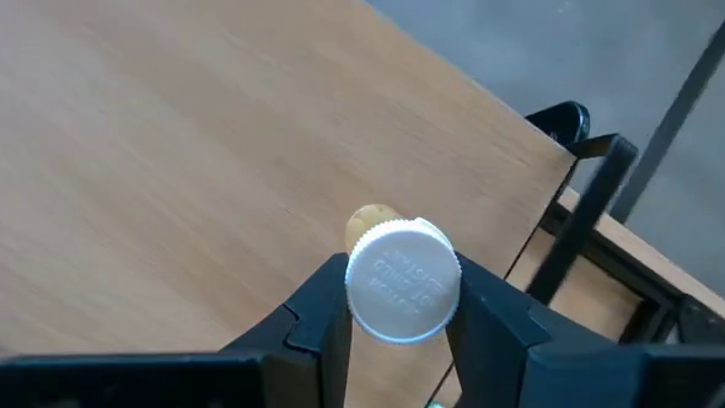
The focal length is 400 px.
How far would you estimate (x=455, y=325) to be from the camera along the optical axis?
8.9 cm

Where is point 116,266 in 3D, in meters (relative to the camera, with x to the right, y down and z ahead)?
(-0.097, 0.024, 0.155)

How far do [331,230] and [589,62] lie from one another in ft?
4.358

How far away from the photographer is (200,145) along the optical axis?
160mm

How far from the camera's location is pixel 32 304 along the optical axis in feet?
0.495

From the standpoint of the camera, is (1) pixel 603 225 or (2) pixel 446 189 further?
(1) pixel 603 225

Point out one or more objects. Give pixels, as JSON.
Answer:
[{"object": "yellow bottle", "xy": [374, 225]}]

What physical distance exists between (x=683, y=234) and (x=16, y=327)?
5.071ft

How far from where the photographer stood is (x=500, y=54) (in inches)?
45.57

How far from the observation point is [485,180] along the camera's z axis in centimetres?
17.6

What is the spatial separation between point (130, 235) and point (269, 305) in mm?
61

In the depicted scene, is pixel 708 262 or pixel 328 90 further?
pixel 708 262

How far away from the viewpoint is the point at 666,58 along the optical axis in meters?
1.246

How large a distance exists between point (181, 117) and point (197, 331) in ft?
0.282

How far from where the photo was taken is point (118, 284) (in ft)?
0.509

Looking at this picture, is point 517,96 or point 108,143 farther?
point 517,96

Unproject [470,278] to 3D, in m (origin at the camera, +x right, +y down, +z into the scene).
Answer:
(0.024, 0.016, 0.087)

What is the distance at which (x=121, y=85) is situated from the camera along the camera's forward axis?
15.6 centimetres
